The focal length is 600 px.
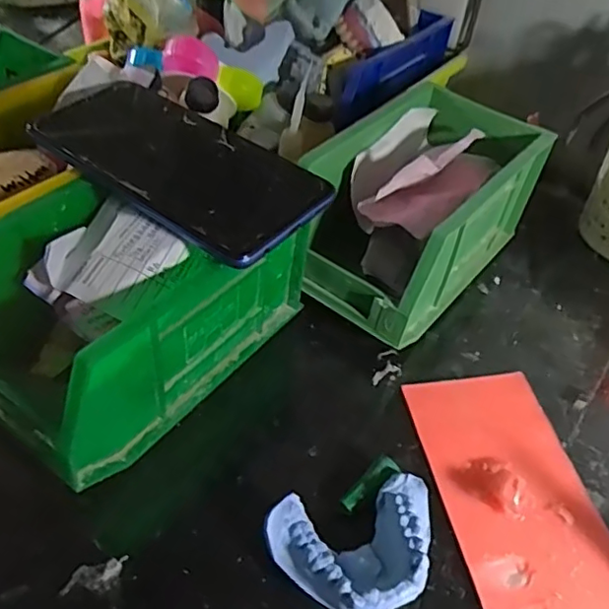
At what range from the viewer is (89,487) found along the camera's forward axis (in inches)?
10.61

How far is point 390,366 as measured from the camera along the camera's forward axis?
349mm

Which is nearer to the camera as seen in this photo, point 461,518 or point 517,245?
point 461,518

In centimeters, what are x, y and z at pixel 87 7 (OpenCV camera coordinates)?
(-17.9, -24.4, 49.0)

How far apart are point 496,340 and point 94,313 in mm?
240

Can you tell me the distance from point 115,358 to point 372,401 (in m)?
0.151

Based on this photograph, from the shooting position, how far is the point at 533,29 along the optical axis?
0.492 m

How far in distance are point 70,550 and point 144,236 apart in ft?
0.469

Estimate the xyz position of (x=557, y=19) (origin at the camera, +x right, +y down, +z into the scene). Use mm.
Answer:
(202, -228, 478)

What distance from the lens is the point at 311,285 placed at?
0.357 metres

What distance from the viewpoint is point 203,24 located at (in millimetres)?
466

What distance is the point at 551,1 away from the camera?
47.5 cm

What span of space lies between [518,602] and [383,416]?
0.108m

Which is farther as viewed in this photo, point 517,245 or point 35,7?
point 35,7

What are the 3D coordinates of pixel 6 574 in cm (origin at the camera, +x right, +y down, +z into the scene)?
(-12.7, 11.5, 25.5)

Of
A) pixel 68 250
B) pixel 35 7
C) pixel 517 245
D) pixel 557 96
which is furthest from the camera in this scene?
pixel 35 7

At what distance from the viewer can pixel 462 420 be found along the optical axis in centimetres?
32.6

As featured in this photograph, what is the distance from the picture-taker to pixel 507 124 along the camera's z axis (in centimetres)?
40.0

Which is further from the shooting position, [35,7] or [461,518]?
[35,7]

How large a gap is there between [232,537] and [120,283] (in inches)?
5.00

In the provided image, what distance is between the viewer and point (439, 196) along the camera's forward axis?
1.264ft

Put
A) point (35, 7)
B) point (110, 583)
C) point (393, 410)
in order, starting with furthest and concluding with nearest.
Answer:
point (35, 7)
point (393, 410)
point (110, 583)

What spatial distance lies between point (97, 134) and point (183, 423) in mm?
158
